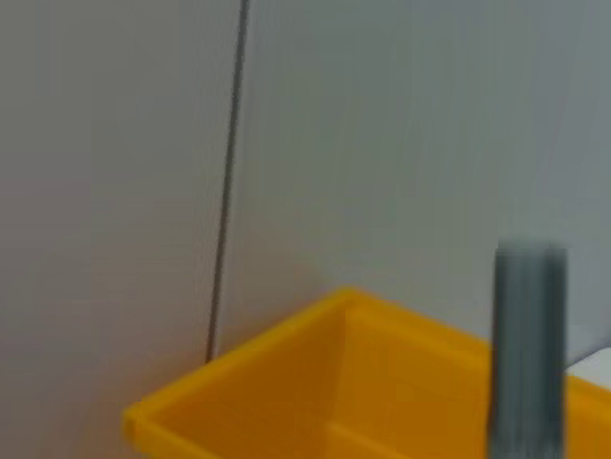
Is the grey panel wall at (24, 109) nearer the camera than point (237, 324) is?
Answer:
Yes.
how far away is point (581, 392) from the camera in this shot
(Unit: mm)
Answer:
370 mm from the camera.
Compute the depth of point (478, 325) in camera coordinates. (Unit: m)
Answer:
Approximately 0.53 m.
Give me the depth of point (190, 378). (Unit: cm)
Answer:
That's 34 cm.
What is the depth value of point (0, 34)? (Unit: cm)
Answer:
It's about 26 cm away.
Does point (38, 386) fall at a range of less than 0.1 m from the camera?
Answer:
No.
